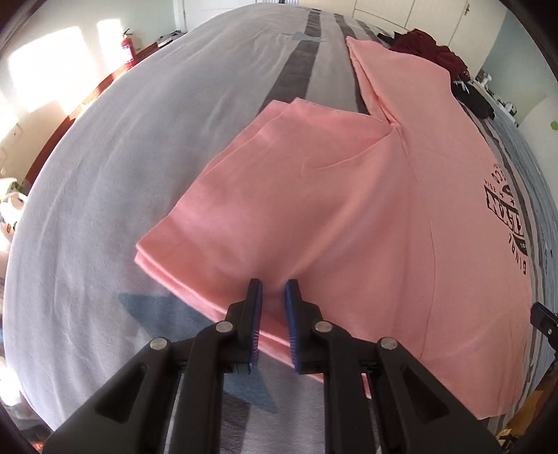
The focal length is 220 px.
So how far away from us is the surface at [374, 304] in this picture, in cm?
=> Maybe 11.3 cm.
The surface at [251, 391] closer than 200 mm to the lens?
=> yes
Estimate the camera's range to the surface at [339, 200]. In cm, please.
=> Maybe 13.9 cm.
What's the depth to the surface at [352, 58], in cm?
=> Roughly 26.9 cm from the viewpoint.
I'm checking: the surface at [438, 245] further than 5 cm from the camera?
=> yes
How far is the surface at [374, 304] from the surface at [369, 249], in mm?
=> ~35 mm
